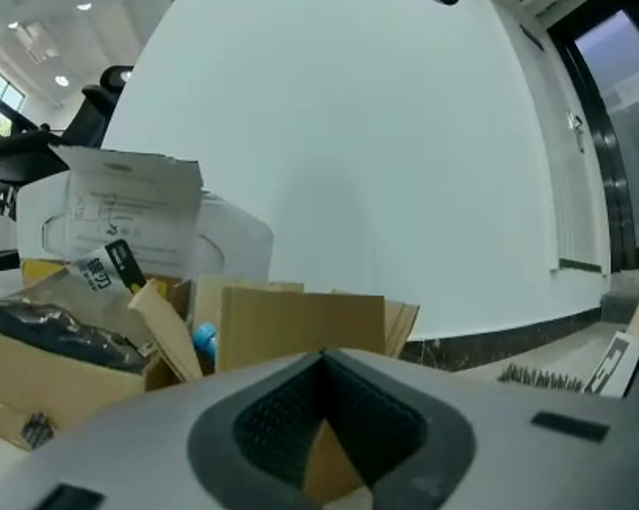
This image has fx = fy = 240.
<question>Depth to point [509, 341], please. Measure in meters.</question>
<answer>0.650</answer>
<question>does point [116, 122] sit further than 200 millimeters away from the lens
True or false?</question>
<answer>true</answer>
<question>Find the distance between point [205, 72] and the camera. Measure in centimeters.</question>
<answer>40.3</answer>
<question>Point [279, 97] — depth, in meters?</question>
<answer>0.449</answer>
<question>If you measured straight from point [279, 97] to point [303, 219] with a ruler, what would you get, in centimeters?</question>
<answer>28.1</answer>
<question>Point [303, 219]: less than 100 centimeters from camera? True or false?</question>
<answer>true</answer>
